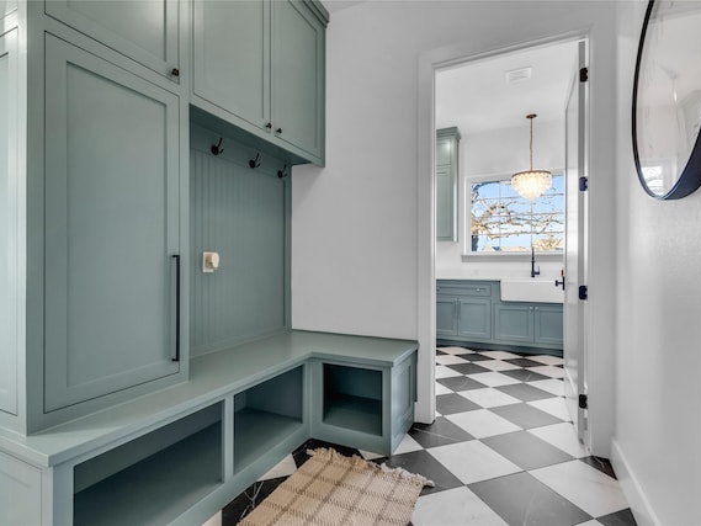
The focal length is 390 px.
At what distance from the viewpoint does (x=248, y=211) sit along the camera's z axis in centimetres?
237

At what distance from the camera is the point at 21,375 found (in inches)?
42.8

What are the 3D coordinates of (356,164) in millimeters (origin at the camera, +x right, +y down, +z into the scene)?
(42, -643, 2517)

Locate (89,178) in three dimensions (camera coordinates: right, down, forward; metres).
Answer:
(-0.83, -0.27, 1.24)

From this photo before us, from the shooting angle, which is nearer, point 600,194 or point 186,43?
point 186,43

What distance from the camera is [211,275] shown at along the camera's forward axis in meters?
2.11

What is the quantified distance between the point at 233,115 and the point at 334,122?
89 centimetres

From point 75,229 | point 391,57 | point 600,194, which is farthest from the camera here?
point 391,57

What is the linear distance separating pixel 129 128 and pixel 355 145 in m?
1.45

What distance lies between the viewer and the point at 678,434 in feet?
3.66

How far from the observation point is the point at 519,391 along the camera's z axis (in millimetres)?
2919

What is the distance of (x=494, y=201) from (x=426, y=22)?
3.08 m

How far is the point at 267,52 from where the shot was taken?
210 centimetres

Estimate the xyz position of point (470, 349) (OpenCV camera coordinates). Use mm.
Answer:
(1370, 987, 4407)

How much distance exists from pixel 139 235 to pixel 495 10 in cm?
220

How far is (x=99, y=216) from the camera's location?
1.26 m

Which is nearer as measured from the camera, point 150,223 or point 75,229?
point 75,229

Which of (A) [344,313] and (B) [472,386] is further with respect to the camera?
(B) [472,386]

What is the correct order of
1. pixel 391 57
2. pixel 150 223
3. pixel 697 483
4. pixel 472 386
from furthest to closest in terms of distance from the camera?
pixel 472 386, pixel 391 57, pixel 150 223, pixel 697 483

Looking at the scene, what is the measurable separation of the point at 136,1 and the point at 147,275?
0.99m

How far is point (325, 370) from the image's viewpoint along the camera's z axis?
2.50 meters

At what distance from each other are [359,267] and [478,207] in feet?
10.3

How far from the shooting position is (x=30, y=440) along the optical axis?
1.06 m
